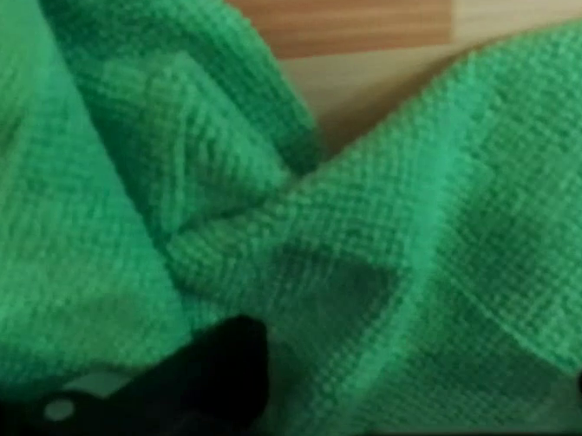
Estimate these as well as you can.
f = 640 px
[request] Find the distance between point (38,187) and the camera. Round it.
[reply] Point (38,187) sits about 11 cm away.
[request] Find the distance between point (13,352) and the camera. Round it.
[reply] Point (13,352) sits about 11 cm away.
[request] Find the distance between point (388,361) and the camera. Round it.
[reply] Point (388,361) sits about 13 cm away.
